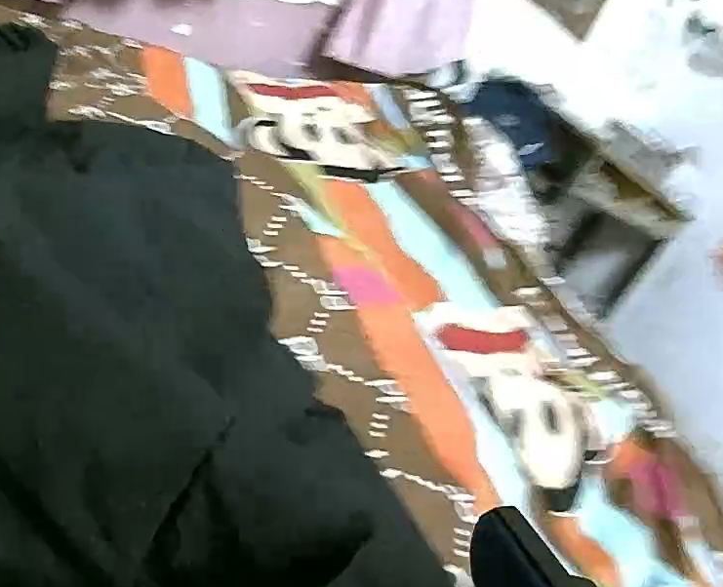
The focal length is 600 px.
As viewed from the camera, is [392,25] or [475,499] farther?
[392,25]

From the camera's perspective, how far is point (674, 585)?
55.1 centimetres

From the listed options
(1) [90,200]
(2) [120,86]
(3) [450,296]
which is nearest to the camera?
(1) [90,200]

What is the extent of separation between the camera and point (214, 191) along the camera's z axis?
0.433 m

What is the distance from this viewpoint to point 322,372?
417 mm

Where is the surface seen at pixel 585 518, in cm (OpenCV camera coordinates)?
(26.7, 24.2, 61.4)

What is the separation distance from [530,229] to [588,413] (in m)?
0.576

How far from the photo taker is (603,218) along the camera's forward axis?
2425 millimetres

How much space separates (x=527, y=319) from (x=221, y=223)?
2.060ft

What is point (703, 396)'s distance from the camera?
2028 millimetres

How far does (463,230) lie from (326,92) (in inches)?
14.81

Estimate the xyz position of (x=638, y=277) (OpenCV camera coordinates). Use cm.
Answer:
(117.8, -8.3, 232.7)

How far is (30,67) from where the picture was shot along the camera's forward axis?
36.0 cm

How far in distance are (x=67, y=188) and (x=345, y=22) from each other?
966 millimetres

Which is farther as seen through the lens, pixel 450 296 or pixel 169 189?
pixel 450 296

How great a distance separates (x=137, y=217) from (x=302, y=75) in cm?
97.7

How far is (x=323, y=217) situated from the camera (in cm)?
56.3

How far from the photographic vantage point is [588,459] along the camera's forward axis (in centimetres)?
69.5

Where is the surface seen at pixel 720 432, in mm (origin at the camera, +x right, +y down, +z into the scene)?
(1409, 476, 1947)

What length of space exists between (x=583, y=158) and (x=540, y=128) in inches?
5.25

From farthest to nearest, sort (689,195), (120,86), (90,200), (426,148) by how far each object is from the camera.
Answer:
(689,195) → (426,148) → (120,86) → (90,200)

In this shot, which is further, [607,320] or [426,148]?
[607,320]

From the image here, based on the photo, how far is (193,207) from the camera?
1.340 ft
